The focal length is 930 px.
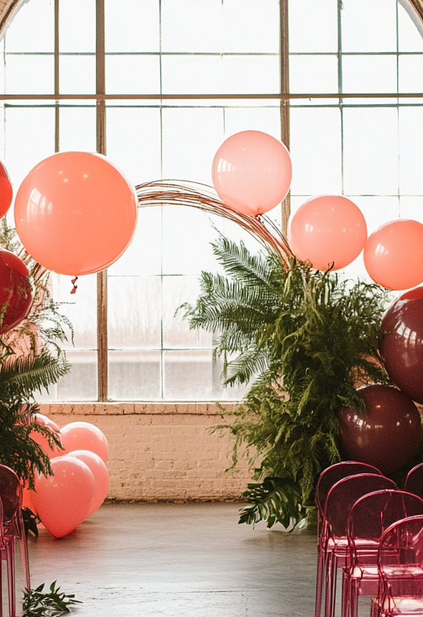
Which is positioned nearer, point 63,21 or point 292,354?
point 292,354

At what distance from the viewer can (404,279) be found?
7.23 metres

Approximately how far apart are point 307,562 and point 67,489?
1849mm

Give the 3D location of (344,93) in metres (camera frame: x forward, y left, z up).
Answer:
(9.70, -1.37, 2.21)

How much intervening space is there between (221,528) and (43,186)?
4.07 metres

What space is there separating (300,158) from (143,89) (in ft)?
5.82

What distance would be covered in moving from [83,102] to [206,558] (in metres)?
4.99

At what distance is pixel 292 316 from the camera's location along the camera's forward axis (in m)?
7.32

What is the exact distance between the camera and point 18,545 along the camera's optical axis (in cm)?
712

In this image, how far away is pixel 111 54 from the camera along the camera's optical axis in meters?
9.65

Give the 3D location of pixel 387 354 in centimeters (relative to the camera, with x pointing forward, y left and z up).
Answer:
(694, -129, -34)

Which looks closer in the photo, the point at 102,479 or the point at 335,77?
the point at 102,479

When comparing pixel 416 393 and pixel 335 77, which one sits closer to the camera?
pixel 416 393

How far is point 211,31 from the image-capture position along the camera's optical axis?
9725mm

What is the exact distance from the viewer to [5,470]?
5.54m

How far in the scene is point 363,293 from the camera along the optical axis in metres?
7.35

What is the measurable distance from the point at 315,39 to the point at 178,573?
588cm

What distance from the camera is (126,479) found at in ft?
30.1

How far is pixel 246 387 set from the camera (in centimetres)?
958

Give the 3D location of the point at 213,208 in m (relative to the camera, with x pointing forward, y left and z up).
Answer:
(9.50, -0.01, 1.02)

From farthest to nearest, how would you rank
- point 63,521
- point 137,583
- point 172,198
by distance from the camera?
point 172,198 → point 63,521 → point 137,583

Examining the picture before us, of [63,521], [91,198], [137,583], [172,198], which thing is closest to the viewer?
[91,198]

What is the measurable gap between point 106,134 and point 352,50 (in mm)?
2708
